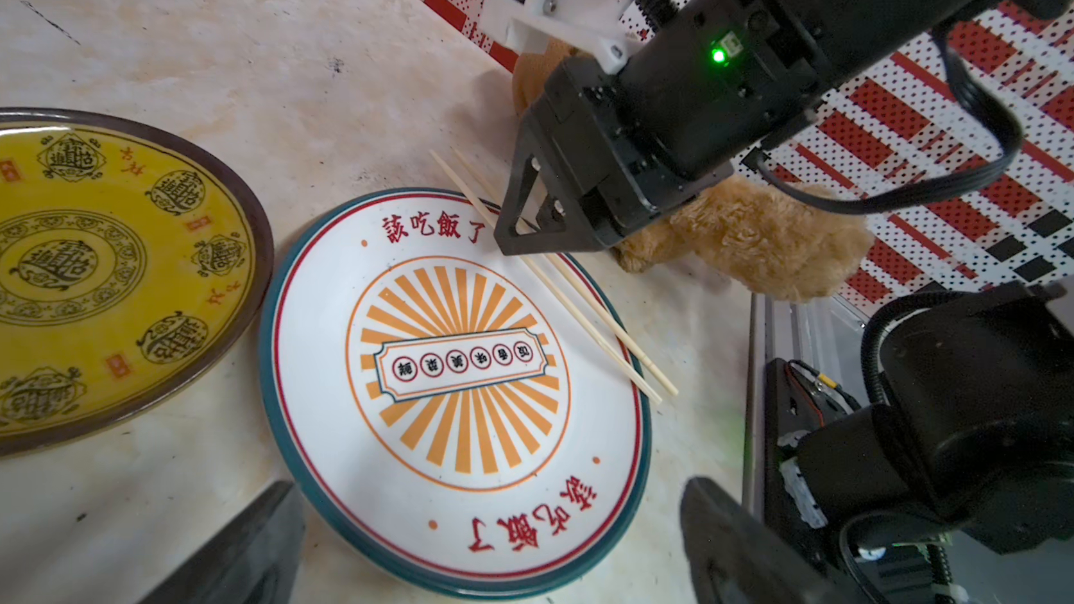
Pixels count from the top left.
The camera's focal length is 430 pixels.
[request] I need the width of the white sunburst plate at pixel x=321, y=384.
[reply] 17.9 cm
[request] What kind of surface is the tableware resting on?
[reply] It rests on a pale, cream-coloured surface with a marbled look and a few dark marks.
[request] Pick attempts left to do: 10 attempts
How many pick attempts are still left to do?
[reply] 10 attempts
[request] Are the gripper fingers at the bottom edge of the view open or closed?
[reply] They are open, with a wide gap between them.
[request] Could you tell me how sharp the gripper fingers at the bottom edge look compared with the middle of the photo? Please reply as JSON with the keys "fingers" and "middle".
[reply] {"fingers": "blurry", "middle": "sharp"}
